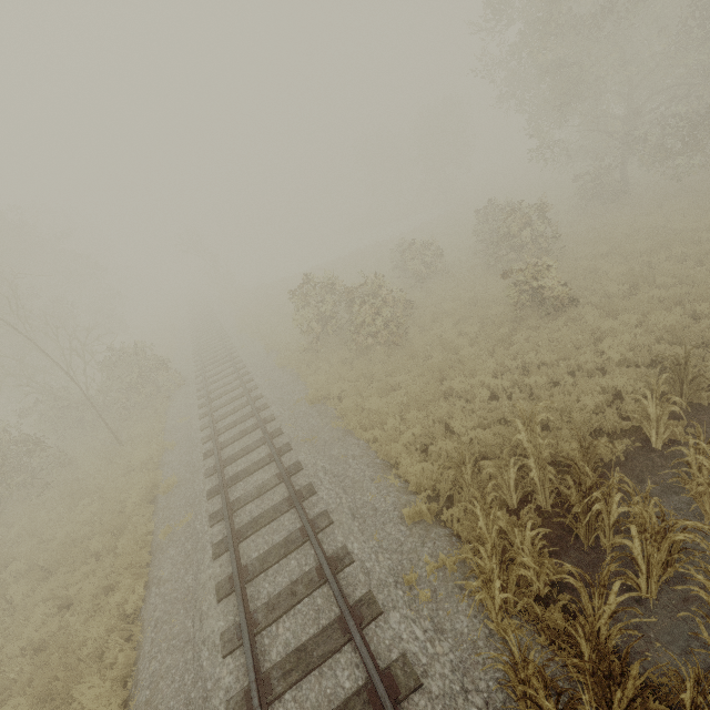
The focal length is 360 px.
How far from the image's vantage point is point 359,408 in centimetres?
1088

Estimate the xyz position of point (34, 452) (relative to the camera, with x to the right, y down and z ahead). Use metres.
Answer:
(-12.64, 3.83, 14.02)

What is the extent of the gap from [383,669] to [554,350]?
9.26 m

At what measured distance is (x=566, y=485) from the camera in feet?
22.7

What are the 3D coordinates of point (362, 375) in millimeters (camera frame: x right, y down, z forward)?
(267, 759, 13125)

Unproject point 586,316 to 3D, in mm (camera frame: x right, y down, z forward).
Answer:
(7218, -1194, 11078)

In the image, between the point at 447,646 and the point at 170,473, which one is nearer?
the point at 447,646

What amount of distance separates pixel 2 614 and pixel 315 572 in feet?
30.7

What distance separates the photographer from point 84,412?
57.1 feet

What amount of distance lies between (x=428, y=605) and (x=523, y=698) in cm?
190

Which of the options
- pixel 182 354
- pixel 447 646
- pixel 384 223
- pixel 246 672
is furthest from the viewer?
pixel 384 223

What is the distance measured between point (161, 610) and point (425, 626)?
5357 mm

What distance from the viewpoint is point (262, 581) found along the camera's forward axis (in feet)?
21.7

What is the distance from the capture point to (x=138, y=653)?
664 cm

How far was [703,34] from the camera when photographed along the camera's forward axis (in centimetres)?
1599

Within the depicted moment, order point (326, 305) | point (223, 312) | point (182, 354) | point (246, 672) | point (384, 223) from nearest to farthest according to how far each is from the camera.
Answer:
point (246, 672), point (326, 305), point (182, 354), point (223, 312), point (384, 223)

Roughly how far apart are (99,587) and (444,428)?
9074 mm

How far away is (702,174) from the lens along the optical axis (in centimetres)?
1873

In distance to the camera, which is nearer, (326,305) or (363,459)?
(363,459)

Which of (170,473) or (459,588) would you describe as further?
(170,473)

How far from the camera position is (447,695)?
4.37 metres

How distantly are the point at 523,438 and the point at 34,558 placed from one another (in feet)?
44.9

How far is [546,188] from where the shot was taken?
30.3 m
